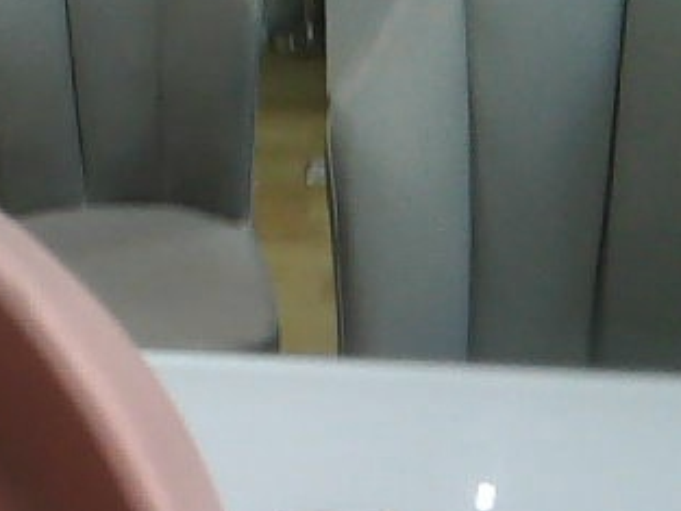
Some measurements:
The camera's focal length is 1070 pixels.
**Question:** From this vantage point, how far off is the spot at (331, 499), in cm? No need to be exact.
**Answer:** 48 cm

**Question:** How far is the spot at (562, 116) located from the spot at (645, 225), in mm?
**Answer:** 123 mm

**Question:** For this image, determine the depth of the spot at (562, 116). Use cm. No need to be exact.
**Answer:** 99 cm

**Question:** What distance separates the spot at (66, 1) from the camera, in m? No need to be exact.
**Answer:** 1.42 m

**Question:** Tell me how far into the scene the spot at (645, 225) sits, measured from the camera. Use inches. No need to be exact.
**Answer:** 40 in

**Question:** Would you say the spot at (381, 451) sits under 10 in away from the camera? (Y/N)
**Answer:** N

